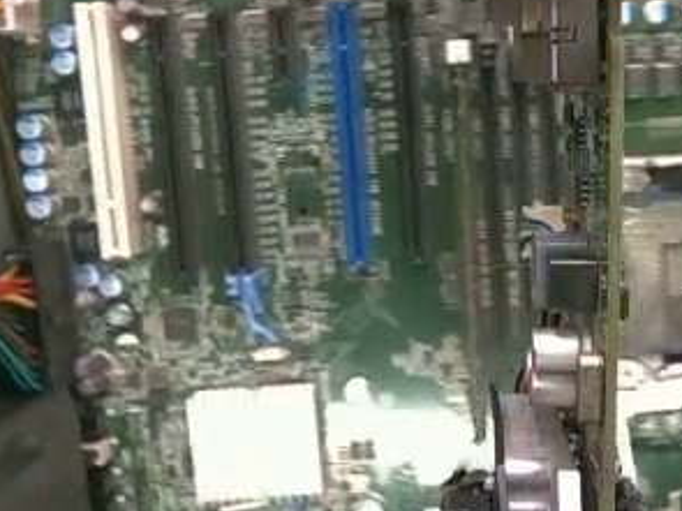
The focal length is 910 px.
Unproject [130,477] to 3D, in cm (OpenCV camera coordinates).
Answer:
(-7.5, 8.0, 34.8)

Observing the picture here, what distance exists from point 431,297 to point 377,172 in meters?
0.048

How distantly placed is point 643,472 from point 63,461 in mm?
200

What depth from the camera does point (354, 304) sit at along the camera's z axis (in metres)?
0.329

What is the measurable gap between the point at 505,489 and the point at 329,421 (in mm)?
213

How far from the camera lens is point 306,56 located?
320mm

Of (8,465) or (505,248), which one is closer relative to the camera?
(8,465)

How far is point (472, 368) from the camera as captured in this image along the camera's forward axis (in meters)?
0.326

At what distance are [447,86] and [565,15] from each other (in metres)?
0.191

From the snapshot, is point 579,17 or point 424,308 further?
point 424,308

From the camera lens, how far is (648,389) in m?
0.313

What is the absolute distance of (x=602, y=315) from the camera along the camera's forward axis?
0.427 feet

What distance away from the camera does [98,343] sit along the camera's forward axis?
1.124ft

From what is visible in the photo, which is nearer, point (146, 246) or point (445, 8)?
point (445, 8)

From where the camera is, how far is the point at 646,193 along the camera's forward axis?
0.309 metres

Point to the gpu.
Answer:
(592, 248)

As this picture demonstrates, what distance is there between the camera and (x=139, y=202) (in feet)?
1.089

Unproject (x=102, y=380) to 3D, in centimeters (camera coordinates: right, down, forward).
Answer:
(-8.3, 4.4, 34.1)
